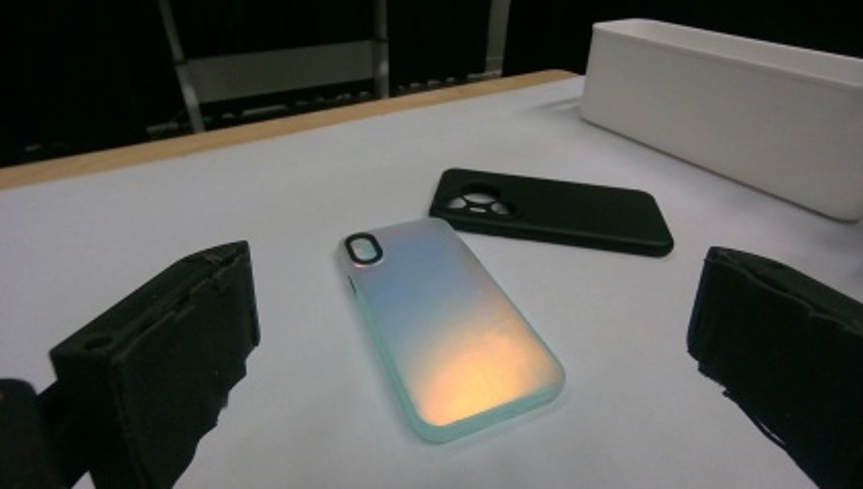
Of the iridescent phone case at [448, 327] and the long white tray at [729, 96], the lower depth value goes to the iridescent phone case.
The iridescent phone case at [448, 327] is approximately 79 mm in width.
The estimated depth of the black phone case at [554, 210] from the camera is 312 mm.
